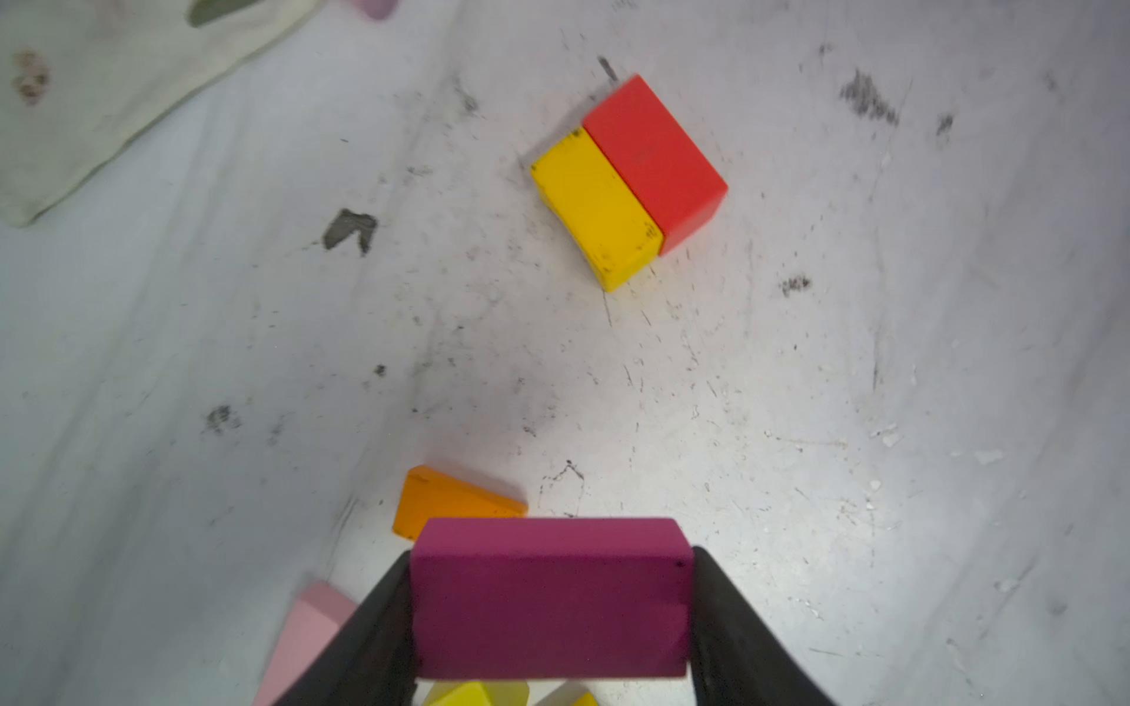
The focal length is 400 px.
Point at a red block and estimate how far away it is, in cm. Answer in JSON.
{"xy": [677, 185], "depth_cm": 15.9}
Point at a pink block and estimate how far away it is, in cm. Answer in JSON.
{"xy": [539, 599], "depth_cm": 8.4}
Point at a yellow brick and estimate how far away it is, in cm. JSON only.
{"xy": [618, 236], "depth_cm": 16.2}
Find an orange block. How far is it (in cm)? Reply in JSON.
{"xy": [433, 496], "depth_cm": 18.2}
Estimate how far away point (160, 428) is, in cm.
22.6
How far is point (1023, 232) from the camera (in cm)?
16.4
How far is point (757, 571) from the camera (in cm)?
17.1
